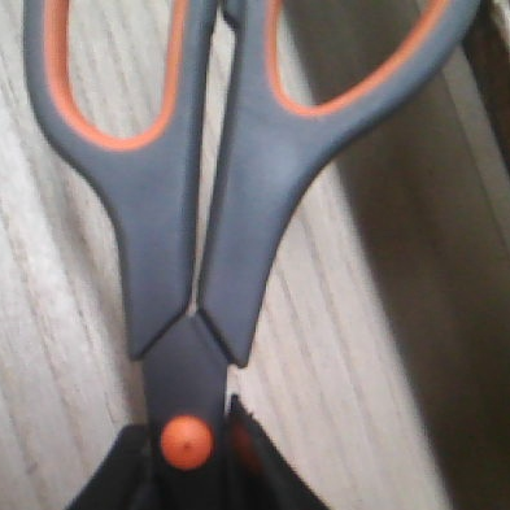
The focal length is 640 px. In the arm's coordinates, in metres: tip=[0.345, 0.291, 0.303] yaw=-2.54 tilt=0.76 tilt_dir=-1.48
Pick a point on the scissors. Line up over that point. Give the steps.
Scissors: pixel (190, 483)
Going straight down, the gripper lands at: (197, 471)
Gap right in the picture ≈ -0.003 m
Gap up in the picture ≈ -0.003 m
Picture right, in the arm's axes = (cos(yaw), sin(yaw)) = (cos(-2.54), sin(-2.54)) = (-0.824, -0.566)
Picture up, in the arm's axes = (-sin(yaw), cos(yaw)) = (0.566, -0.824)
Move = gap right · picture right + gap up · picture up = -0.003 · (-0.824, -0.566) + (-0.003) · (0.566, -0.824) = (0.001, 0.004) m
New position = tip + move = (0.345, 0.291) + (0.001, 0.004) = (0.346, 0.295) m
Distance to move = √(0.001² + 0.004²) = 0.004 m
Lined up to begin with (within 0.02 m)? 0.004 < 0.02, so yes
